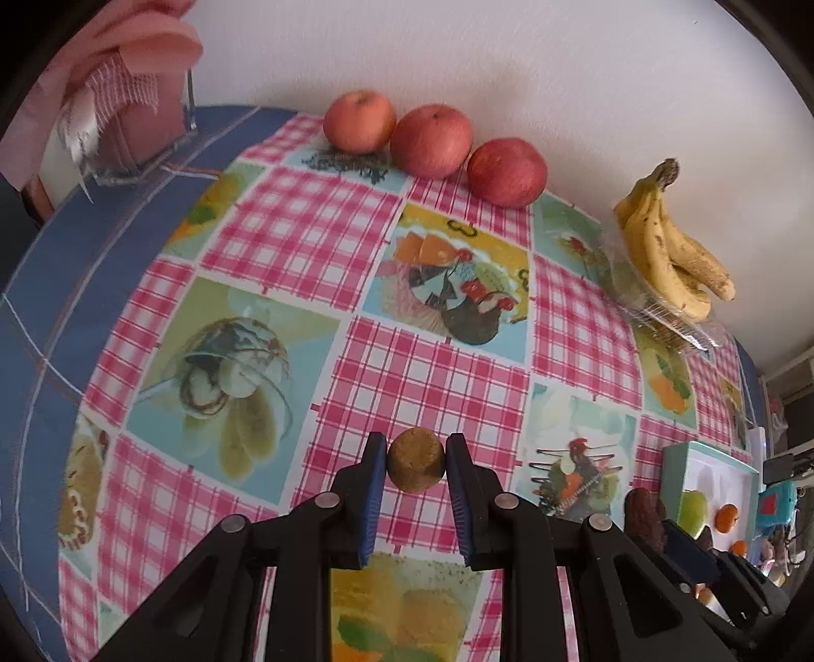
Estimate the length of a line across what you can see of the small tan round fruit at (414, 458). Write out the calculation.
Actual size ≈ 2.3 cm
Opposite edges: (400, 434), (431, 486)
Size in the image = sqrt((431 - 400)^2 + (486 - 434)^2) = 61 px
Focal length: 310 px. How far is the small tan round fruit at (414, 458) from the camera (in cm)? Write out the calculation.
Distance from the camera = focal length * actual size / size in the image = 310 * 2.3 / 61 = 11.7 cm
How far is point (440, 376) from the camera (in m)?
0.19
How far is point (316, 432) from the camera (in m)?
0.16
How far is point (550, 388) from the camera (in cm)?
20.4
